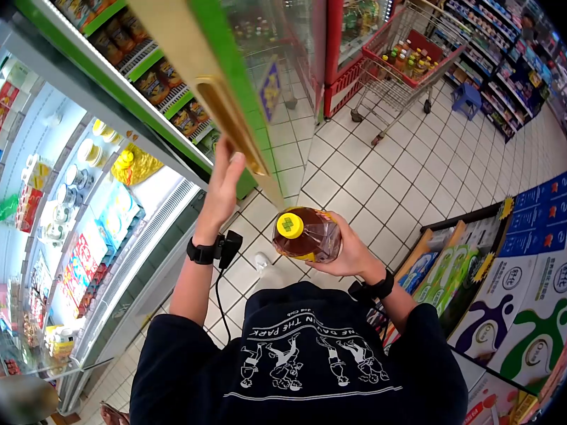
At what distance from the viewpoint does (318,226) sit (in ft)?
0.974

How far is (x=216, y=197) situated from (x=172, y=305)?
22.4 centimetres

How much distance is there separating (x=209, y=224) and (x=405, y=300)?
39.4 cm

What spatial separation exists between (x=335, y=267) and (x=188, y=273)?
0.839 ft

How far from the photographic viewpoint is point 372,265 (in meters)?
0.379

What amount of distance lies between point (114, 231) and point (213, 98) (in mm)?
994

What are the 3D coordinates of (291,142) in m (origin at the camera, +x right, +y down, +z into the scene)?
(0.063, -0.520, 1.586)

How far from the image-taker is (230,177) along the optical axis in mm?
294

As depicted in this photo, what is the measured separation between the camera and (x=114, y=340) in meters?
0.964

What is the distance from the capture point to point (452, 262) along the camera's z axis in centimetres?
75.8

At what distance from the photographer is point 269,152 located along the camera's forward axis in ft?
5.009

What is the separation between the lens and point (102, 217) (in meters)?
0.846

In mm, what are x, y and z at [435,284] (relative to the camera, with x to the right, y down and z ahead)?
(684, 321, 769)

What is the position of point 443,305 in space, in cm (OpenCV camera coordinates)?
(65.5, 37.5, 65.5)

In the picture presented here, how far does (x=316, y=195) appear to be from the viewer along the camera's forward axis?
1.521 m

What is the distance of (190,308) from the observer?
335 mm

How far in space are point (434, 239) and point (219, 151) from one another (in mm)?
1399
